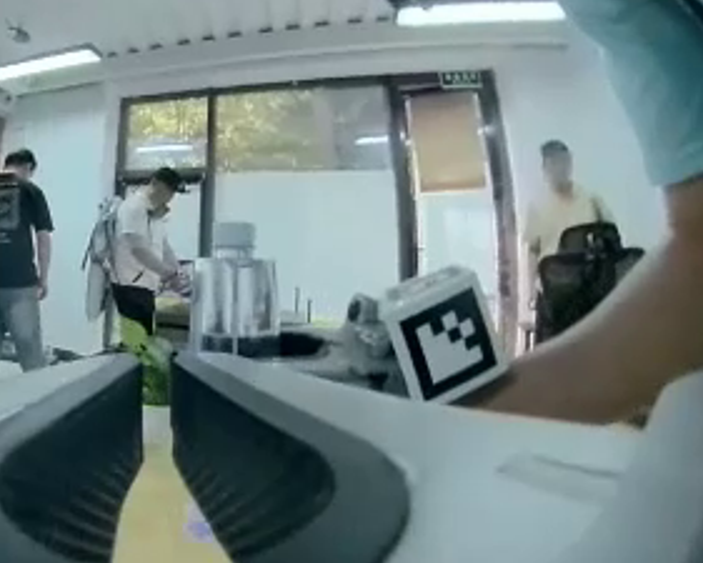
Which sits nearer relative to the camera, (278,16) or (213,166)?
(278,16)

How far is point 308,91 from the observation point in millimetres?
3143

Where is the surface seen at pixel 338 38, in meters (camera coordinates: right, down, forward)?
(0.042, -1.879, 2.730)

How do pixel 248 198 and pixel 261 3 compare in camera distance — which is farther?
pixel 248 198

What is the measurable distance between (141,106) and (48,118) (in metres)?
1.018

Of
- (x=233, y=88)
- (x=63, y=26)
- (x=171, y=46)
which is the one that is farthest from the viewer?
(x=233, y=88)

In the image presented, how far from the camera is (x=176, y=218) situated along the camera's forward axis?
306.2 centimetres

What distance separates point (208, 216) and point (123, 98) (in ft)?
4.993

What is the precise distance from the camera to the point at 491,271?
11.103ft

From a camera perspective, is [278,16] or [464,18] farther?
[278,16]

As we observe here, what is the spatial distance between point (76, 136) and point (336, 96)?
99.34 inches

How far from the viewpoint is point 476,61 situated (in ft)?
10.232

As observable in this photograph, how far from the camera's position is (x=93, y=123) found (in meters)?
2.726

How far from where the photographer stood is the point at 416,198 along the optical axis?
3325 millimetres

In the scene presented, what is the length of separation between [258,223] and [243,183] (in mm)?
381

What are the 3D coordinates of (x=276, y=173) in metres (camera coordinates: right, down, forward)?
(-0.602, -0.911, 3.179)

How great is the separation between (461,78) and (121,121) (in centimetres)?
318.2

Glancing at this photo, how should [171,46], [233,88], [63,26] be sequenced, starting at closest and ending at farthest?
[63,26]
[171,46]
[233,88]

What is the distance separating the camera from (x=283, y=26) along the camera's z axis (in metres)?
2.617

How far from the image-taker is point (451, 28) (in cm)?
283.3

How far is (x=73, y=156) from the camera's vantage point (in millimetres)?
2729

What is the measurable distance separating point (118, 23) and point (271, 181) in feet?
6.140

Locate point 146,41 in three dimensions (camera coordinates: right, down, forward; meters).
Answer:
(-1.572, -2.011, 2.414)
